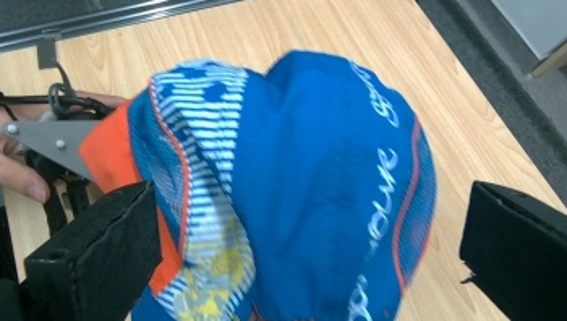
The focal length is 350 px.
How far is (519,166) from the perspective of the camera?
45.7 cm

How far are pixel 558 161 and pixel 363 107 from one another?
138.8 centimetres

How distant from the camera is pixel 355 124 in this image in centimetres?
14.5

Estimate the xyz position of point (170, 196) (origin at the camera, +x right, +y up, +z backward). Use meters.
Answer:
(-0.051, -0.017, -0.160)

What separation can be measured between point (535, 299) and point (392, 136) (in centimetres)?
9.2

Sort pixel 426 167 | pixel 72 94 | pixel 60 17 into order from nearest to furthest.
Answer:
pixel 426 167 → pixel 72 94 → pixel 60 17

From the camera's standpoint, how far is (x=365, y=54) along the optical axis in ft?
1.643

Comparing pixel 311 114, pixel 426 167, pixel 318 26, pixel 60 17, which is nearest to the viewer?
pixel 311 114

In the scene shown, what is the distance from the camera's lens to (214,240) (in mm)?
153

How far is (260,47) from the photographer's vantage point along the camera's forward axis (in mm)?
480

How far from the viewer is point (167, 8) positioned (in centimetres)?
125.4

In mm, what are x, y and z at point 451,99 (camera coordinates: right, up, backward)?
(230, 83, -487)

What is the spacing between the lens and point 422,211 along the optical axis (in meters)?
0.175

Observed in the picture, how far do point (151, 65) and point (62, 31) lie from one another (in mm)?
955

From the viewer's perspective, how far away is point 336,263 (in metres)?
0.141

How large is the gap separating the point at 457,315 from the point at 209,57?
0.419m

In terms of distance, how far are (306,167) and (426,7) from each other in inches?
60.95

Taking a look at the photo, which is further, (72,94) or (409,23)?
(409,23)

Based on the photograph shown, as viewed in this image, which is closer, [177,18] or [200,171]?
[200,171]

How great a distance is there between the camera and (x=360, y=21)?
0.525 m

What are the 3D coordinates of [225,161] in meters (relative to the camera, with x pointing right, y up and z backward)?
(-0.022, 0.000, -0.133)

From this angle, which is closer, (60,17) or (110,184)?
(110,184)

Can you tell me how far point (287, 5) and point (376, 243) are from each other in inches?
17.85
